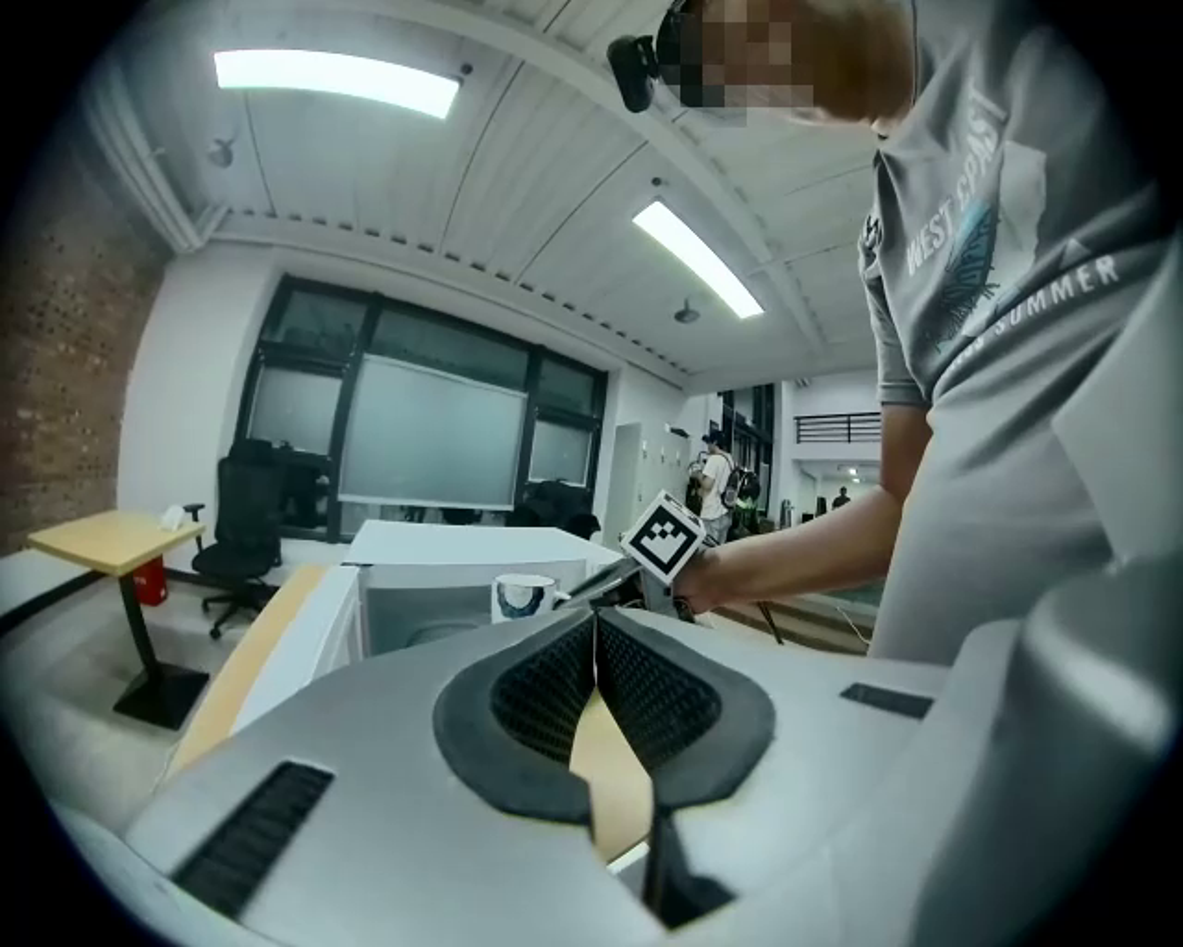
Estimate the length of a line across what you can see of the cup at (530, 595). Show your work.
Physical size ≈ 7.1 cm
Endpoints: (492, 598), (557, 594)
Size in pixels = √((557 - 492)² + (598 - 594)²) = 65 px
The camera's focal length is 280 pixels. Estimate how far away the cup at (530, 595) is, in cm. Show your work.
Distance from the camera = focal length × physical size / size in pixels = 280 × 7.1 / 65 = 30.6 cm
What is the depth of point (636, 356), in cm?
338.5
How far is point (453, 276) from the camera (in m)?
2.036
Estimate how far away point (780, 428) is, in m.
4.433
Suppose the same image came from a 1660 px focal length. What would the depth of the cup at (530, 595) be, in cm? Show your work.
Distance from the camera = focal length × physical size / size in pixels = 1660 × 7.1 / 65 = 181.3 cm
